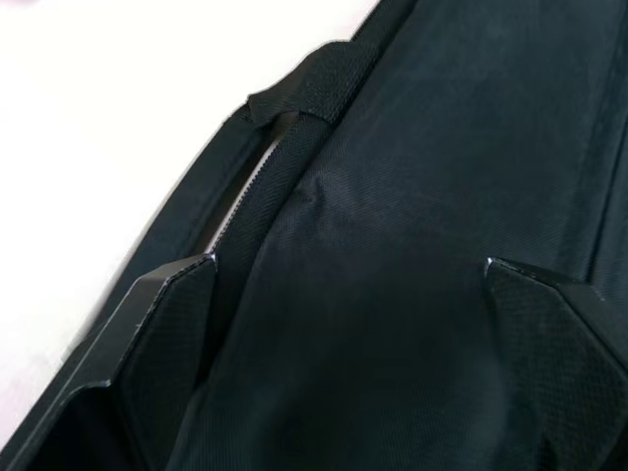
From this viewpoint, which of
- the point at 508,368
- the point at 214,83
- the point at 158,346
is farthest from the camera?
the point at 214,83

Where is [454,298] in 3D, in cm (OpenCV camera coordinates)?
(3.6, 1.6, 10.2)

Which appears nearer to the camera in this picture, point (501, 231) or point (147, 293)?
point (147, 293)

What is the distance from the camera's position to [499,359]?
0.312ft

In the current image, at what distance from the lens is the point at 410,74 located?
12.5 centimetres

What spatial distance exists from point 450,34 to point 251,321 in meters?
0.115

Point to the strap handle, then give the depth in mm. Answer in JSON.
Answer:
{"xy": [322, 82], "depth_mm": 116}

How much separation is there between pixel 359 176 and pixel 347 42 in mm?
46

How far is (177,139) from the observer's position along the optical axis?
13.8cm

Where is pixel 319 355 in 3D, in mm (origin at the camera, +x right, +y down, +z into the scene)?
(1, 30, 97)

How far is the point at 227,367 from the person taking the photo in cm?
9.3

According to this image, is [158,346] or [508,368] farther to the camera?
[508,368]

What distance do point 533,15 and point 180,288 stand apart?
150 millimetres

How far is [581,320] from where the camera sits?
66 millimetres

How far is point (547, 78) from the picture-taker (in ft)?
0.426

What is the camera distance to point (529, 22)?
0.137m

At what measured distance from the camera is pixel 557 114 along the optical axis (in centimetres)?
12.5
